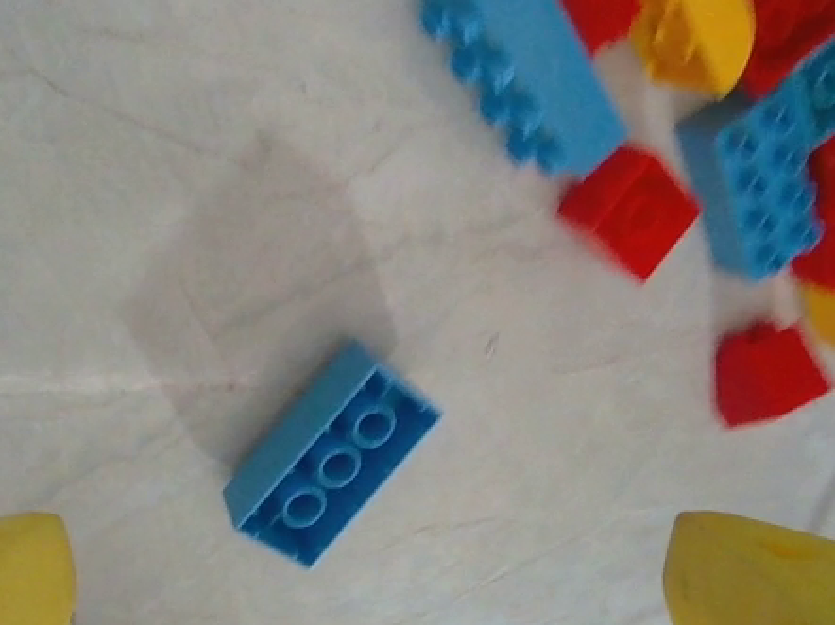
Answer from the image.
If I put my fingers on the left side of the yellow lego at (696, 27), from the camera's view, are they between the yellow lego at (696, 27) and the blue brick at (356, 423)?
A) no B) yes
Answer: B)
Which image direction, left or right, takes a centred tool toward the yellow lego at (696, 27)?
A) left B) right
Answer: B)
